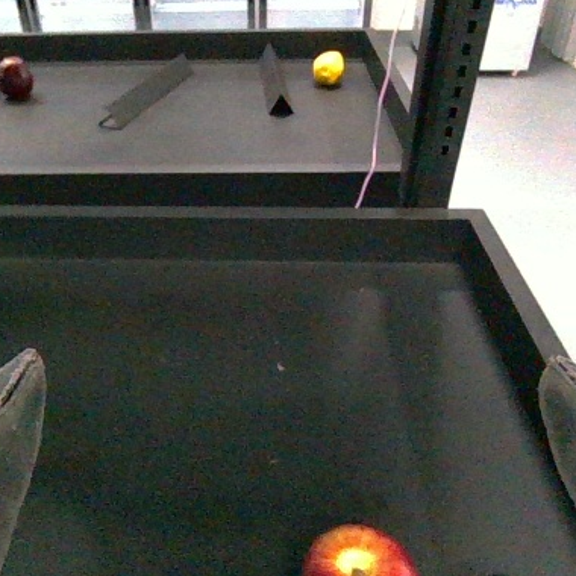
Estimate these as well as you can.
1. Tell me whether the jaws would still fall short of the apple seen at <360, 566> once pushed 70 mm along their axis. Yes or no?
Yes
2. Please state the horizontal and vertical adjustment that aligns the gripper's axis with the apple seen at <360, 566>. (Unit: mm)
71 mm to the right, then 324 mm down
